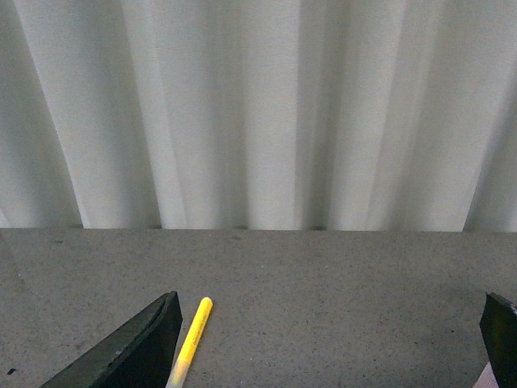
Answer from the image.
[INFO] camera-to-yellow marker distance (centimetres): 41.0
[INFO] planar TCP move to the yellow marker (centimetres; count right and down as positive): (-12.3, 24.6)
